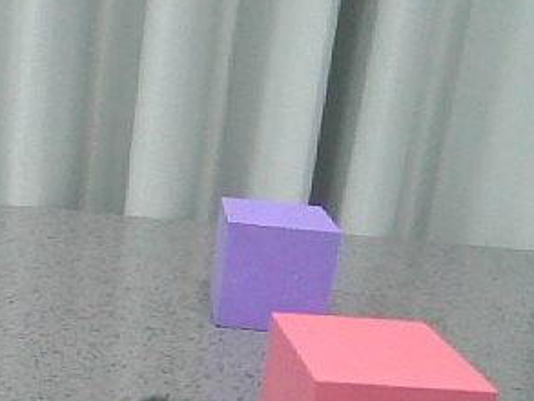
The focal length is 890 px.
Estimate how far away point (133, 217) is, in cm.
70.4
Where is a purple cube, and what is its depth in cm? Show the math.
Pixel: (277, 248)
Edge pixels: (215, 260), (333, 272)
Size in the image = √((333 − 215)² + (272 − 260)²) = 119 px
Actual size ≈ 6.4 cm
Distance from the camera = focal length × actual size ÷ size in the image = 890 × 6.4 ÷ 119 = 47.9 cm
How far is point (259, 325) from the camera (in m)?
0.489
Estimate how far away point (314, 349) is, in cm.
30.3
